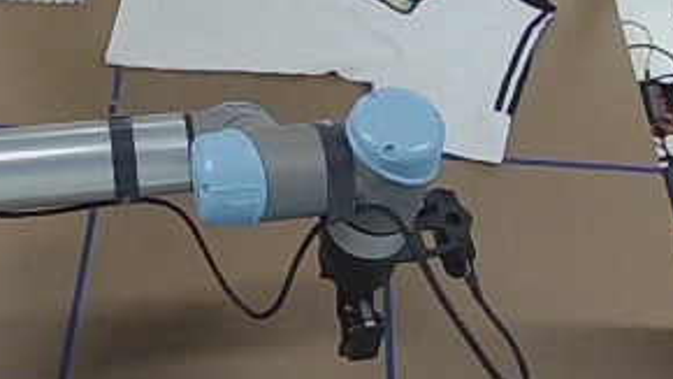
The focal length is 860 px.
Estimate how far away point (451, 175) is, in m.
1.219
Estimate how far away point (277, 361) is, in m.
1.058
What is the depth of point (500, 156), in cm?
123.0
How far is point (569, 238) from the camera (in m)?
1.161
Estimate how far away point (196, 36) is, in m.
1.376
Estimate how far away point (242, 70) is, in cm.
132.6
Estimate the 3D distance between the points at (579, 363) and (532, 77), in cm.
46.7
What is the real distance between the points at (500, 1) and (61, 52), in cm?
72.1
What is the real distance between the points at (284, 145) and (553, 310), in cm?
60.7
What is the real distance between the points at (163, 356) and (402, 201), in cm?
47.6
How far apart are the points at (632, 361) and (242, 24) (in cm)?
74.3
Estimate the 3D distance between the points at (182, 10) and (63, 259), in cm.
48.2
